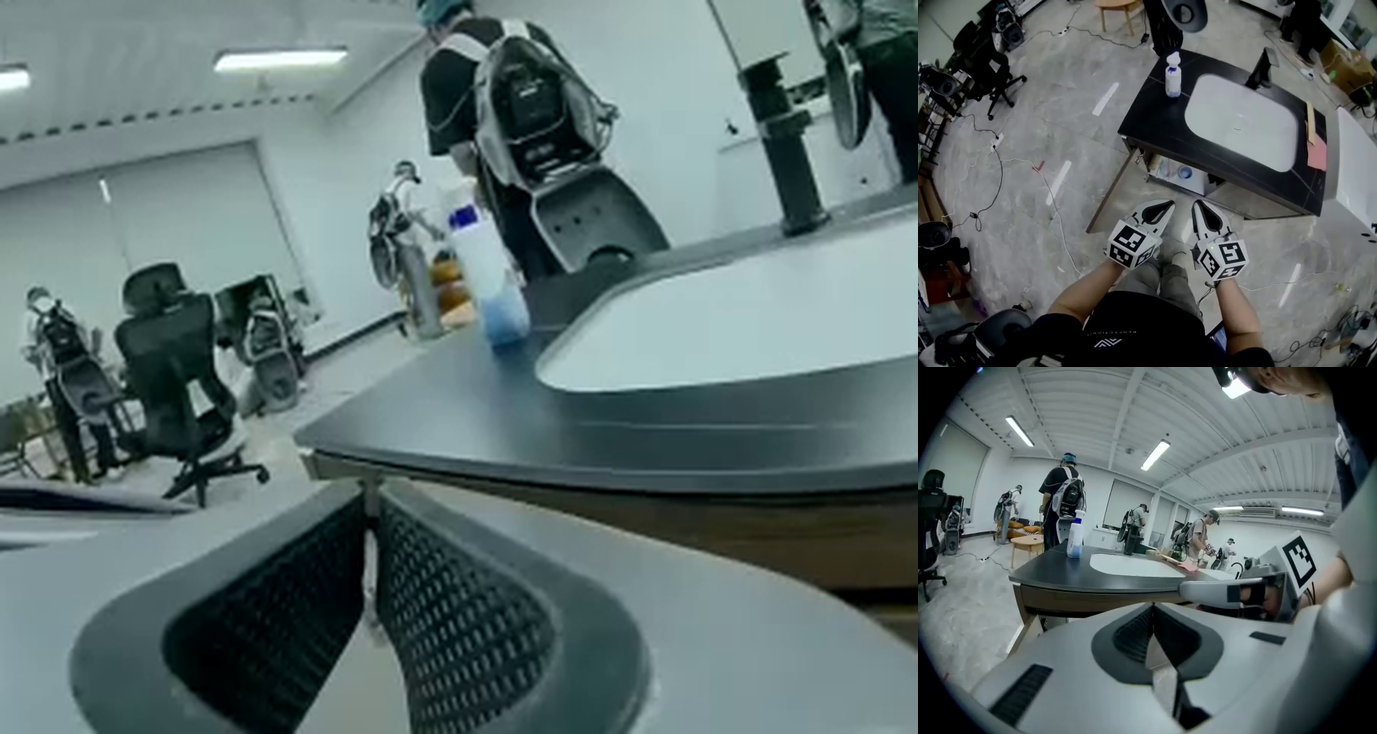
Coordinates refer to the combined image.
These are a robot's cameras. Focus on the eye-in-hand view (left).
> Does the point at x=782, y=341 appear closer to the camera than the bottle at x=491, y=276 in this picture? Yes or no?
Yes.
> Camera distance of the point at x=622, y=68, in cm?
~299 cm.
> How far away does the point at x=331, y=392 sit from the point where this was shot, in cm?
~326 cm.
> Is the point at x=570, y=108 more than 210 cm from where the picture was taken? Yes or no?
No.
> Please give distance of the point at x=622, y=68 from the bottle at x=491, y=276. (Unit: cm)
~352 cm.
